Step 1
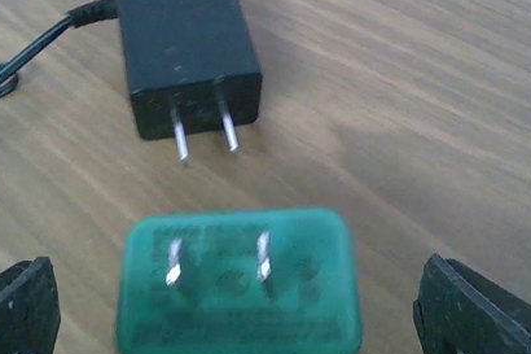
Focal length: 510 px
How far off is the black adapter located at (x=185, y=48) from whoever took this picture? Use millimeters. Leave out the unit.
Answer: 130
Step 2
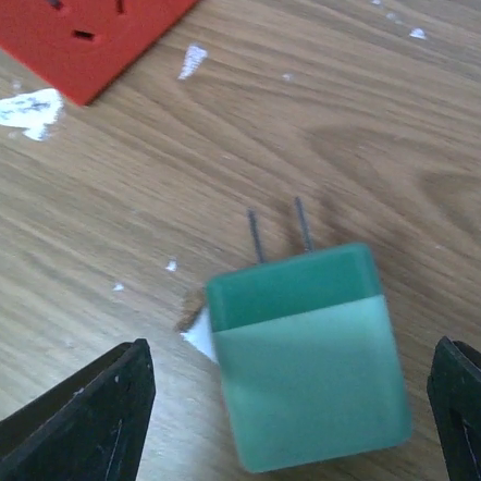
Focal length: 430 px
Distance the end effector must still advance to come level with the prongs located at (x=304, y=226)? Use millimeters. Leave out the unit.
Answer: 40
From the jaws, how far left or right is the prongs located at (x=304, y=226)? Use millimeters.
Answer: right 3
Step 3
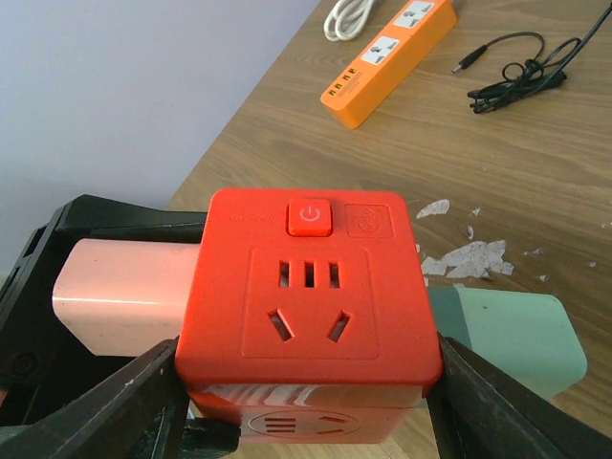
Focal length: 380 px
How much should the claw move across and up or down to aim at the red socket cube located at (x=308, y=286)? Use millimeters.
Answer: left 0; up 17
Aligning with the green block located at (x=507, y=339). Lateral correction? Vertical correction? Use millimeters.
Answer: right 53; up 1
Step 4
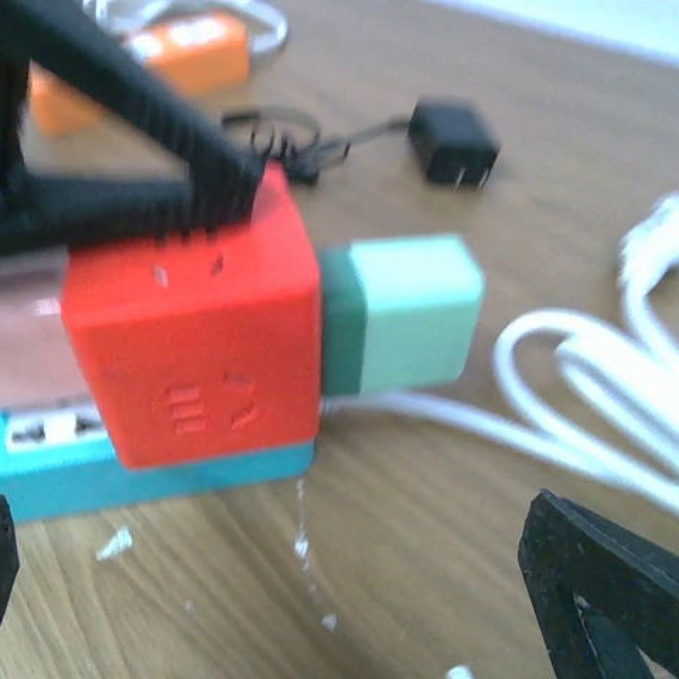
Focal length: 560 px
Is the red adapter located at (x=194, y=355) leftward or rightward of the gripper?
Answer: left
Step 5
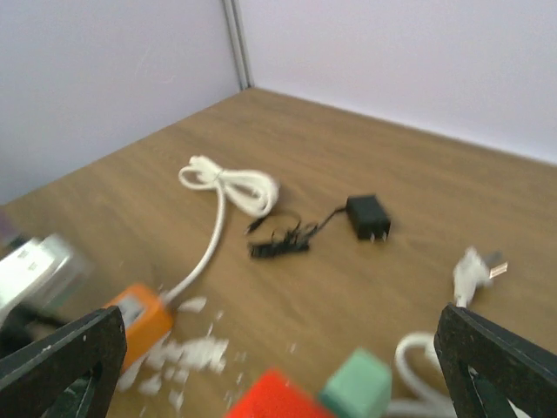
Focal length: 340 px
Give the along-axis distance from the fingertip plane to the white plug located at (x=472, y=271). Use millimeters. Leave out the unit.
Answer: 171
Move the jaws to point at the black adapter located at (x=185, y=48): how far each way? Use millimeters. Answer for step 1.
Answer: left 13; up 30
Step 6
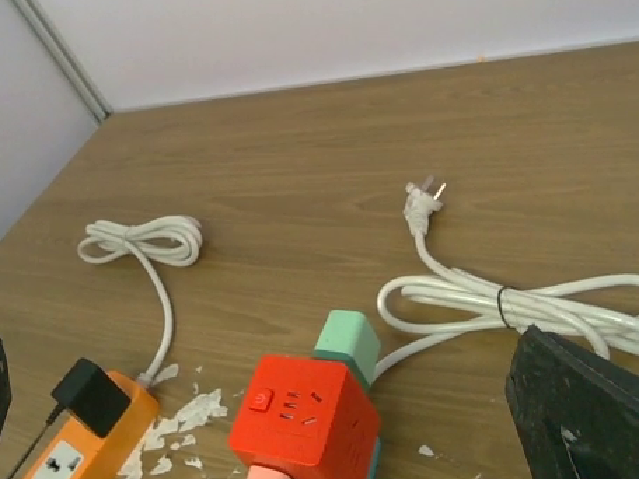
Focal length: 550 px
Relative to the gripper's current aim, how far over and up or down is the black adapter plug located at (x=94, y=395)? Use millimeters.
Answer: left 121; down 252
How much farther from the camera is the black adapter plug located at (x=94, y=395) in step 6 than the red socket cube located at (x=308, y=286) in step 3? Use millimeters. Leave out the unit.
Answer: 309
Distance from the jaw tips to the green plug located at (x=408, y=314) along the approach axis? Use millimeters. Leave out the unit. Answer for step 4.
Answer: 64
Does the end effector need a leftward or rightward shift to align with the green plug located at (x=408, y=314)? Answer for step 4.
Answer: right
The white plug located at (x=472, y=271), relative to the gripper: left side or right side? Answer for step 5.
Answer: right
